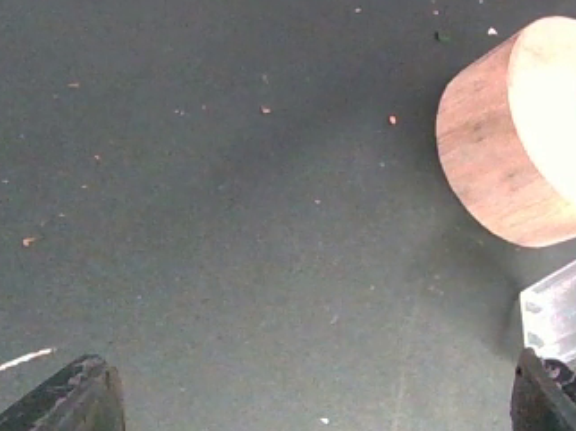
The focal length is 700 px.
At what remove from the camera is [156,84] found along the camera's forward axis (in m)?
0.266

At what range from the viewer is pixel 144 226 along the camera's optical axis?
251 millimetres

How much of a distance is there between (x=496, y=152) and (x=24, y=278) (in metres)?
0.183

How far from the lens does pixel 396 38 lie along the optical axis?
0.322 m

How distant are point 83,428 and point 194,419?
165 mm

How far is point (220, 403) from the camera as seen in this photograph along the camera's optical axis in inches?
9.72

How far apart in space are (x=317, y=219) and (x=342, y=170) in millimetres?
25

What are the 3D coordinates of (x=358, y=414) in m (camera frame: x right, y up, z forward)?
(0.027, -0.073, 0.267)

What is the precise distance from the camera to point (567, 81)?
28.7 centimetres

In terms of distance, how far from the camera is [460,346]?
11.56 inches

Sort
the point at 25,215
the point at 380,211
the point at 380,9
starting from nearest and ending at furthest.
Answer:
the point at 25,215, the point at 380,211, the point at 380,9

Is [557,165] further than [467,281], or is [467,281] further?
[467,281]

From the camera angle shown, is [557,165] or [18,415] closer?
[18,415]

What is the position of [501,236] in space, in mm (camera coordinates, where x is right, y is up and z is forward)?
(97, -9, 316)

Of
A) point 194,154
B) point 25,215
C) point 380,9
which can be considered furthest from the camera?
point 380,9

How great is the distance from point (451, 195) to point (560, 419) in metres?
0.240

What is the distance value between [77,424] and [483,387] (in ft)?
0.789

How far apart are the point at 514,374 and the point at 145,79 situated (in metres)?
0.195

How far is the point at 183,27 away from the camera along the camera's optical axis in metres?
0.277

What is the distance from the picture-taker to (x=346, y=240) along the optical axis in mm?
284

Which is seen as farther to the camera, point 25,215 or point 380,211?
point 380,211

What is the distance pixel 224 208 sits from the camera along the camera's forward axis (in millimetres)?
265

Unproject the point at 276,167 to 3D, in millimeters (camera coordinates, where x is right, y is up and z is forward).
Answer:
(-4, 19, 279)
